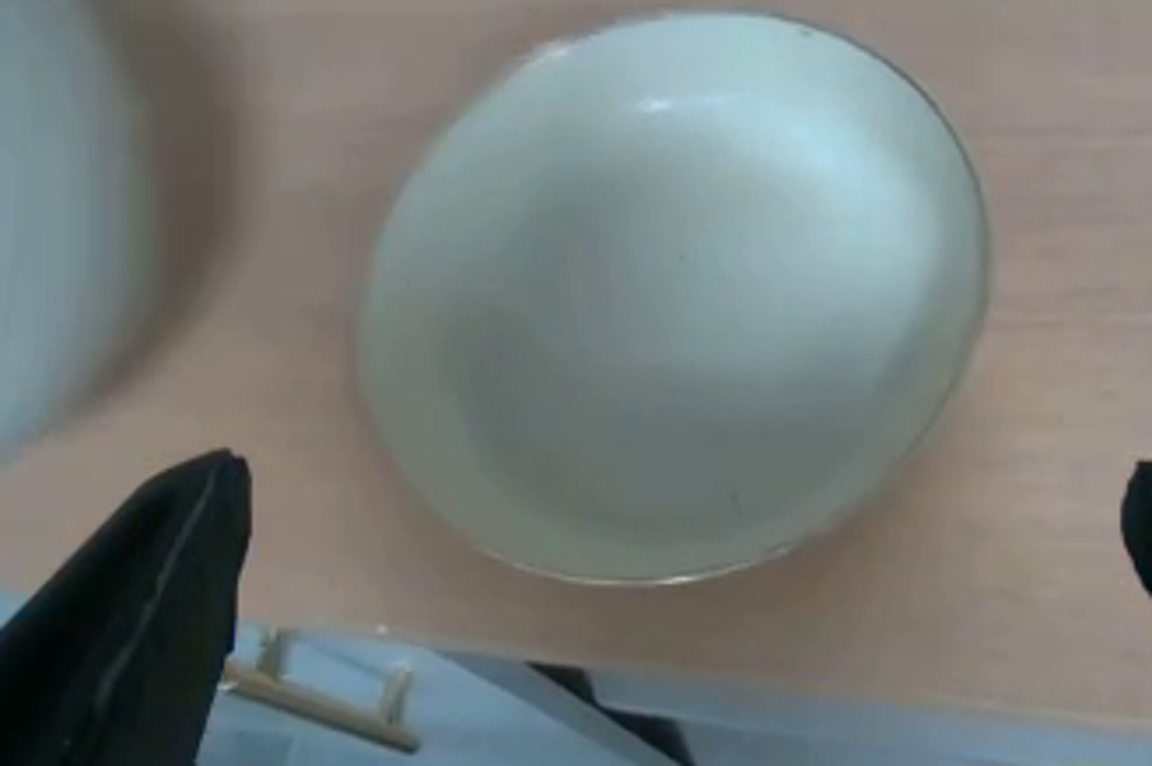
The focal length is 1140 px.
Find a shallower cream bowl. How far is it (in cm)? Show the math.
Position in the image: (674, 292)
Edges: (464, 533), (881, 61)
Size in the image = √((881 − 464)² + (533 − 61)²) = 630 px
Physical size ≈ 15.4 cm
Depth = focal length × physical size ÷ size in the image = 1140 × 15.4 ÷ 630 = 27.9 cm
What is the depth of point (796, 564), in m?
0.25
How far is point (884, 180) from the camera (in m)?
0.27
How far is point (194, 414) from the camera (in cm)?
31.0
